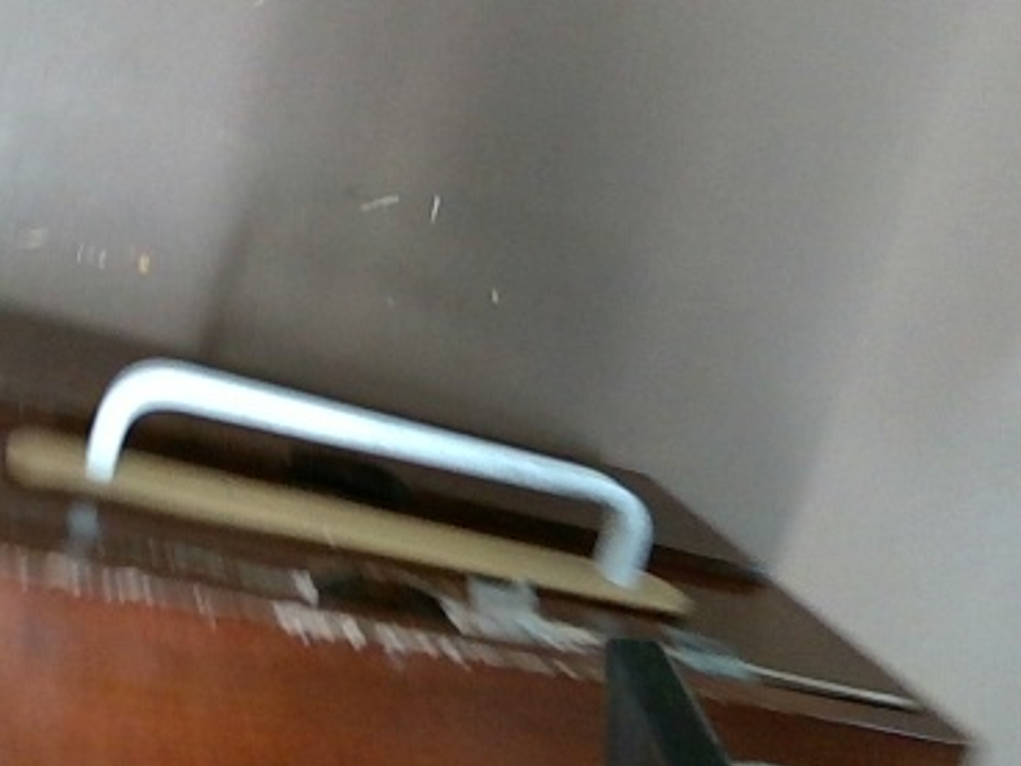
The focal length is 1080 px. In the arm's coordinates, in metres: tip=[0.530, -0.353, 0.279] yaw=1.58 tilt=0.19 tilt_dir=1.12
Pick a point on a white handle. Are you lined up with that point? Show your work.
White handle: pixel (150, 385)
Spot straight below the gripper: (238, 411)
Gap right in the picture ≈ -0.023 m
Gap up in the picture ≈ 0.009 m
Picture right, in the arm's axes = (cos(yaw), sin(yaw)) = (cos(1.58), sin(1.58)) = (-0.009, 1.000)
Picture up, in the arm's axes = (-sin(yaw), cos(yaw)) = (-1.000, -0.009)
Move = gap right × picture right + gap up × picture up = -0.023 × (-0.009, 1.000) + 0.009 × (-1.000, -0.009) = (-0.009, -0.023) m
Goal = tip + move = (0.530, -0.353) + (-0.009, -0.023) = (0.521, -0.376) m
Distance to move = √((-0.009)² + (-0.023)²) = 0.025 m
Lined up (within 0.02 m)? 0.025 ≥ 0.02, so no
